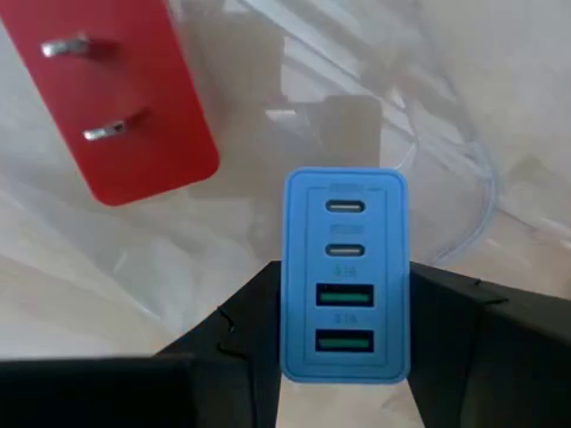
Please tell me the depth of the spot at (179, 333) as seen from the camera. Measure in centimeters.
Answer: 16.6 centimeters
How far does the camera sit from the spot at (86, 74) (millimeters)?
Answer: 75 millimeters
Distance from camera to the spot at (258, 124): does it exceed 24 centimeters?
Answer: no
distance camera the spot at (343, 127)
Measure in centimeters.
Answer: 14.2 centimeters
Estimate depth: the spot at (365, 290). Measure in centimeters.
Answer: 8.3 centimeters
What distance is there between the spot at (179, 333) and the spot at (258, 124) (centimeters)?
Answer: 9.4 centimeters
